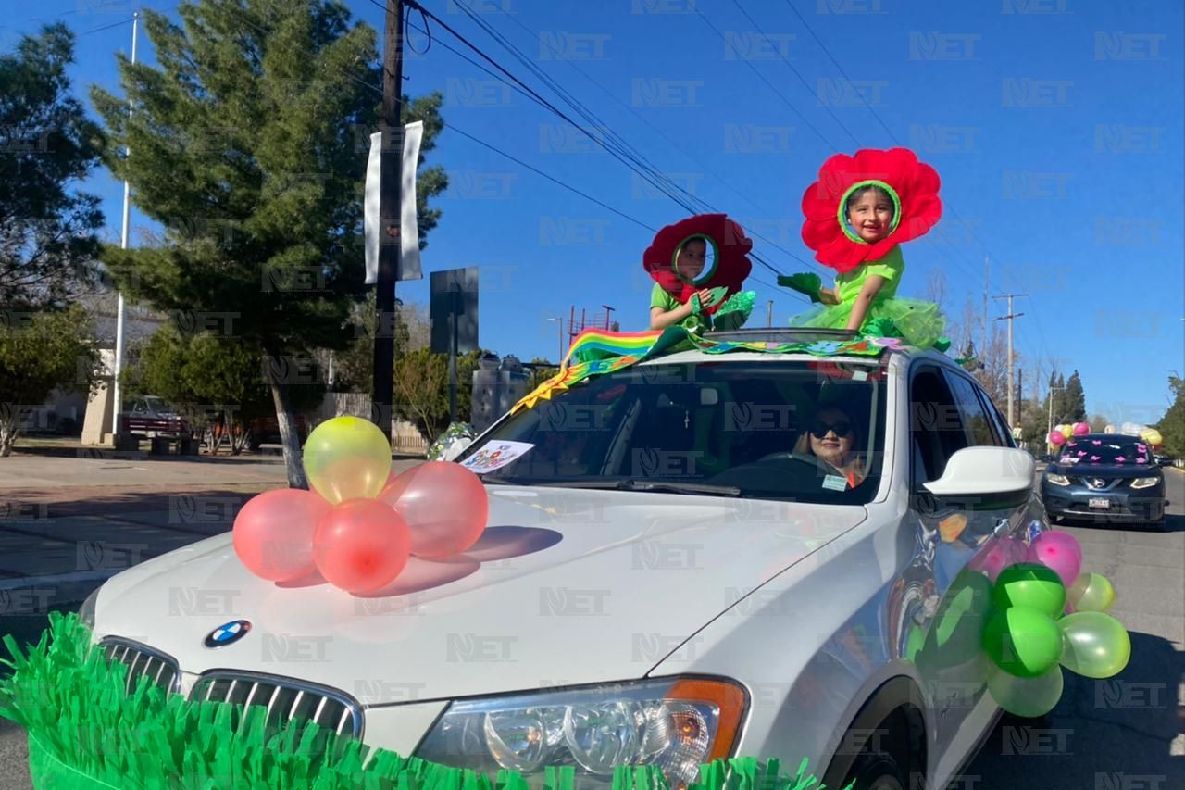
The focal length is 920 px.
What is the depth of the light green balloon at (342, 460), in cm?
252.5
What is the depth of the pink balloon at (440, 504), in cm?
236.5
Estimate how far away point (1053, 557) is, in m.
4.281
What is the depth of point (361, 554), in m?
2.139
